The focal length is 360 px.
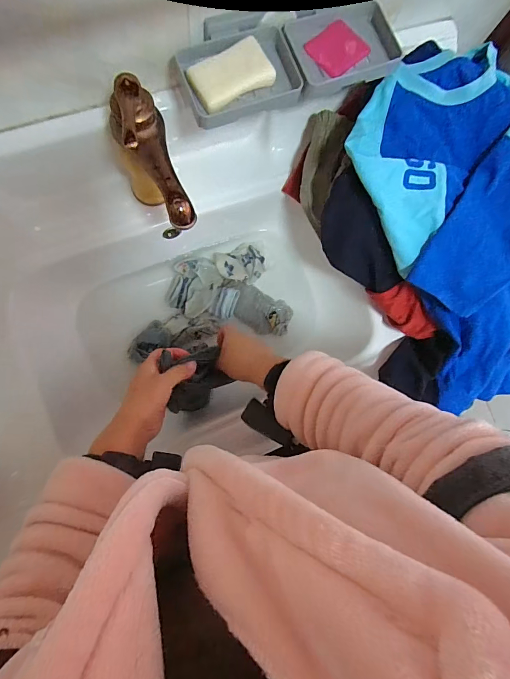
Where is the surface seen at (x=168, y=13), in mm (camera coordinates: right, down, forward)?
(-93, -350, 383)

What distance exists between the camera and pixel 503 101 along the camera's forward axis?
0.458 meters

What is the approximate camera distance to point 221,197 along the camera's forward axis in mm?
605

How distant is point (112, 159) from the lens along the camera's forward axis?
501mm

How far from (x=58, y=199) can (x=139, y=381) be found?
0.286m

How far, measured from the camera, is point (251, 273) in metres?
0.662

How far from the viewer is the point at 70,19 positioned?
34.9 cm

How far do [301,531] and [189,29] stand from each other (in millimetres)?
508

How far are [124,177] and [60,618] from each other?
0.522 m

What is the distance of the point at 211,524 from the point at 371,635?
104 millimetres

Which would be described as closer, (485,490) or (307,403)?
(485,490)

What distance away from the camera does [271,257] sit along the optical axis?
2.153ft

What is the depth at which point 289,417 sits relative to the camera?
1.243 feet

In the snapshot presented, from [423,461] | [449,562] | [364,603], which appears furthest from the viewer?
[423,461]

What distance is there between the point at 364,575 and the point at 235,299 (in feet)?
1.753

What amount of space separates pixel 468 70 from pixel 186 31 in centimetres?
35.6

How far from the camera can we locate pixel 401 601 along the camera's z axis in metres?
0.135

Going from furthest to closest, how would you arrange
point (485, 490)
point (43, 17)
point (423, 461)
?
1. point (43, 17)
2. point (423, 461)
3. point (485, 490)

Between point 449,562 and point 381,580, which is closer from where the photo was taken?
point 381,580

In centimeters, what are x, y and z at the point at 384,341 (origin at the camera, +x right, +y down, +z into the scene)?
(20.3, 0.4, 56.1)

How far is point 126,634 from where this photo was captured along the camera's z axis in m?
0.150

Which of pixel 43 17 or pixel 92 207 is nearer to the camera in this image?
pixel 43 17

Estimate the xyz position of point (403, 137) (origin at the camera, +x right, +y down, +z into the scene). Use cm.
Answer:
(19.3, -26.4, 46.7)
